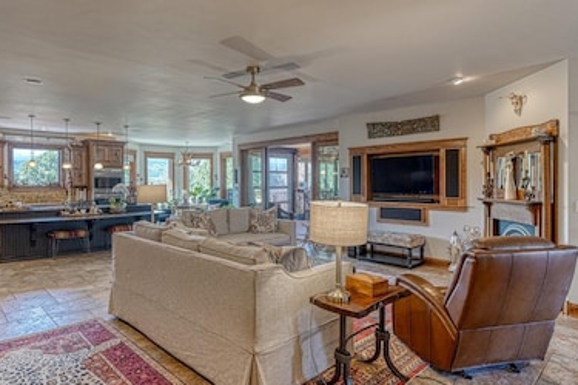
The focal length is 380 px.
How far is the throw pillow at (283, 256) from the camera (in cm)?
283.0
